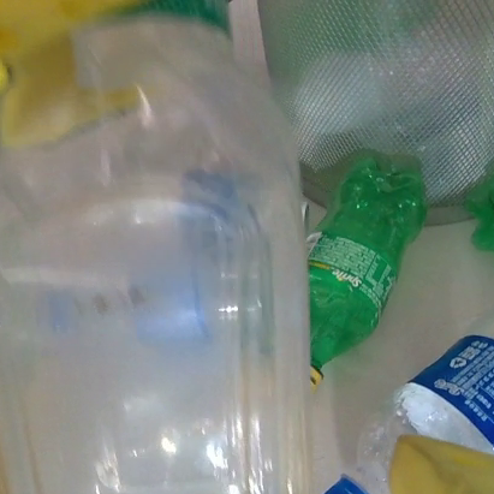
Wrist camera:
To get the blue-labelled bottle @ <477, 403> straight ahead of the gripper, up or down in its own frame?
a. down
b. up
a.
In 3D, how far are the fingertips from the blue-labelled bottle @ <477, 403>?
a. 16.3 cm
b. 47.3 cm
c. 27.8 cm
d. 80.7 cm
a.
